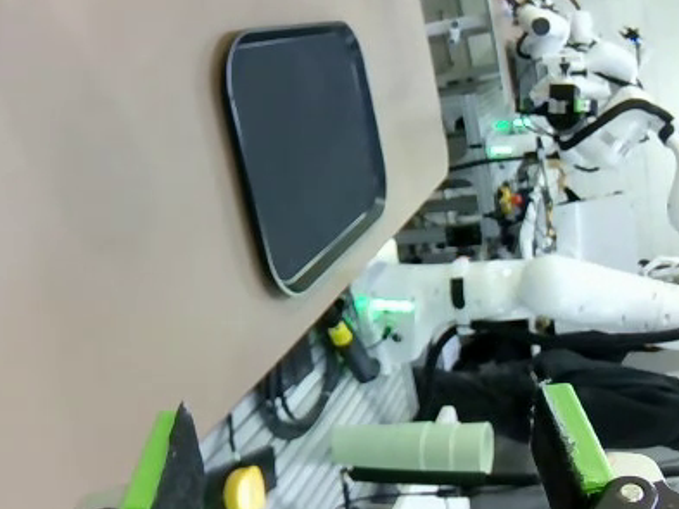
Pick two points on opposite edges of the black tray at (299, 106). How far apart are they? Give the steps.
True size ≈ 26.1 cm
Opposite edges: (283, 27), (331, 264)
Size in the image = √((331 − 283)² + (264 − 27)²) = 242 px
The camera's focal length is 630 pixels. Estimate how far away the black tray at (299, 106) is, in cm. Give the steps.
Depth = focal length × true size ÷ size in the image = 630 × 26.1 ÷ 242 = 67.9 cm
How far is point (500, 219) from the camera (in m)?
2.479
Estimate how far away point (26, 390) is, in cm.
32.5
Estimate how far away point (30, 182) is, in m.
0.348
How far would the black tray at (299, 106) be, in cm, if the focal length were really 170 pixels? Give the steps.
Depth = focal length × true size ÷ size in the image = 170 × 26.1 ÷ 242 = 18.3 cm
